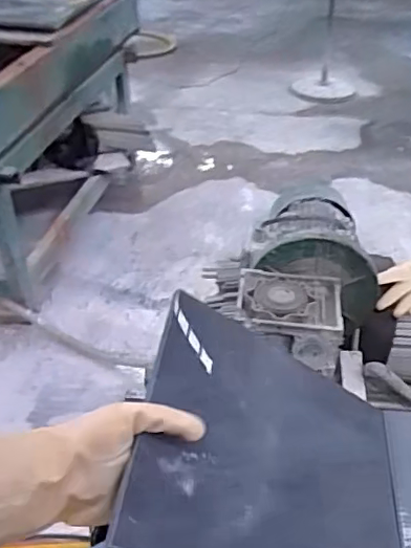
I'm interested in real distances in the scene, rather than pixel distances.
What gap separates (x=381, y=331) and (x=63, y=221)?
1441 mm

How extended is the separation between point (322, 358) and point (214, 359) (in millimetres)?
244

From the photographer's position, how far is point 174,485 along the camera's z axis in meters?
0.465

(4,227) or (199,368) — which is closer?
(199,368)

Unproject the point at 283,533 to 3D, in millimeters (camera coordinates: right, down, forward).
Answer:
(67, 225, 486)

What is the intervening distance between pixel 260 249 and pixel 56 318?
1.098 meters

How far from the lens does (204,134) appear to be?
9.165 ft

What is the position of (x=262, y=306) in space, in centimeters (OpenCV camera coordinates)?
(7.7, 4.4, 78.6)

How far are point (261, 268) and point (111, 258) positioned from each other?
1374 millimetres

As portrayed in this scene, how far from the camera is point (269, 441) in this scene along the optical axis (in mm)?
564

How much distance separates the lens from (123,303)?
1.988m

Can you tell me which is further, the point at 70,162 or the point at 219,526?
the point at 70,162

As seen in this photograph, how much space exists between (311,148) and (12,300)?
1.597 meters

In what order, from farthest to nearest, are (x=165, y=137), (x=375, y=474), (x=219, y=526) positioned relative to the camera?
(x=165, y=137), (x=375, y=474), (x=219, y=526)

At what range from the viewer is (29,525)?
44.3 centimetres

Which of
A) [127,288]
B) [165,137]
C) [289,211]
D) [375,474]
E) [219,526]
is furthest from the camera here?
[165,137]

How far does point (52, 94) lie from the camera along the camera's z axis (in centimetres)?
166.6

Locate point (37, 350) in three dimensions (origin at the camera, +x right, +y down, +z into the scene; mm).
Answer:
(-500, 234, 1811)

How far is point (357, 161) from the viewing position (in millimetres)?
2706

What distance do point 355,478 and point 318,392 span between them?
0.111 meters

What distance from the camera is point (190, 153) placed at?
2.581m

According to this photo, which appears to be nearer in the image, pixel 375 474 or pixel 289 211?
pixel 375 474

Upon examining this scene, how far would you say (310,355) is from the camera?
783 millimetres
